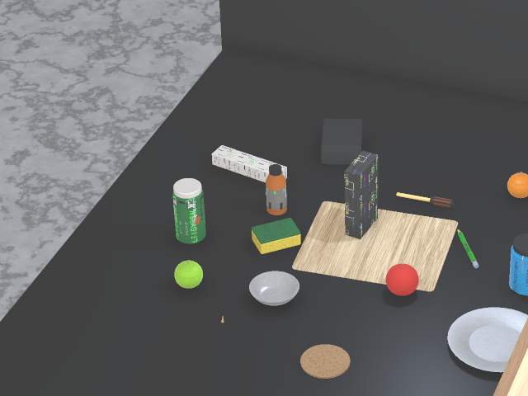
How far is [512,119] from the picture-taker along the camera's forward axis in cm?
430.9

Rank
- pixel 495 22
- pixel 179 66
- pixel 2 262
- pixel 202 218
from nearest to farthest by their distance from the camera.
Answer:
1. pixel 202 218
2. pixel 495 22
3. pixel 2 262
4. pixel 179 66

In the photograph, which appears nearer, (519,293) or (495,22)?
(519,293)

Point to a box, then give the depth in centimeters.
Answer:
(361, 195), 386.0 centimeters

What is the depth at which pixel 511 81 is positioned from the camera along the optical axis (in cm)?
436.0

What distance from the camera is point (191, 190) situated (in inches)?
151.97

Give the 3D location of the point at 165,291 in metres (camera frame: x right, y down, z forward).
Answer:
(-0.217, 0.207, 3.798)

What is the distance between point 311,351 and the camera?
361.1cm

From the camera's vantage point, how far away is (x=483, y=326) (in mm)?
3659

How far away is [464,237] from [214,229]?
572mm

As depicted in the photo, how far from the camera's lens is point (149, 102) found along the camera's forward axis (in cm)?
559.6

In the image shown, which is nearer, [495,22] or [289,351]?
[289,351]

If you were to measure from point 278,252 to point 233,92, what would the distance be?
69.3cm

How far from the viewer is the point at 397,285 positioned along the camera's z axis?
12.202 ft

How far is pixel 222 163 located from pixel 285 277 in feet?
1.59

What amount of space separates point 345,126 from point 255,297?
2.168 feet

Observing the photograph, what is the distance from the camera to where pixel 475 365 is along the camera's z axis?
3.54 m

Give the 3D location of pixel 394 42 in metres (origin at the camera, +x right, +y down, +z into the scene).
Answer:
(0.336, -0.400, 4.431)
